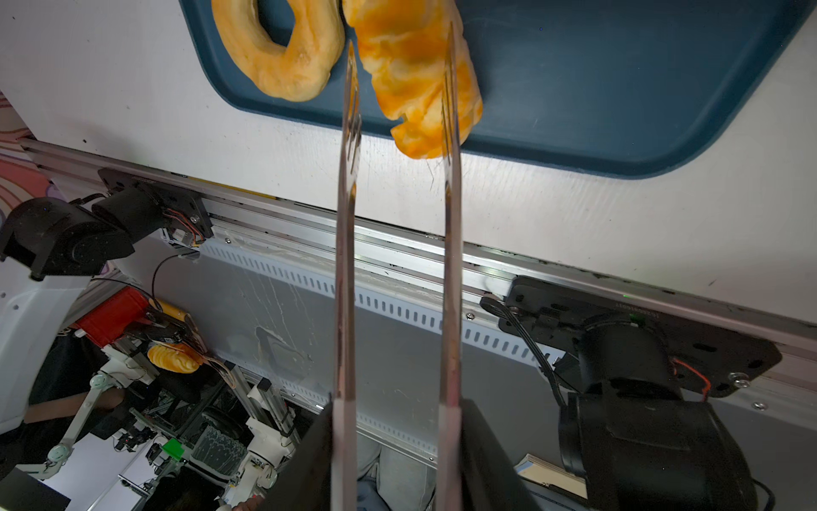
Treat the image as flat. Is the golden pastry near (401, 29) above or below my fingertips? above
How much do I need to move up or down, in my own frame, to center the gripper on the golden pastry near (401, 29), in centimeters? up 12.1
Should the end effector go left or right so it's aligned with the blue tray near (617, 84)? right
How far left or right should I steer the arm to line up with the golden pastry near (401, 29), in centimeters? right 0.2
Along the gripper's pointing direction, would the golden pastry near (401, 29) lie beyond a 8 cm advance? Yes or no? yes
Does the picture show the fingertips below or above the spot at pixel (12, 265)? below
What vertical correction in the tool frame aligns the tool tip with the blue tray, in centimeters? up 9.7
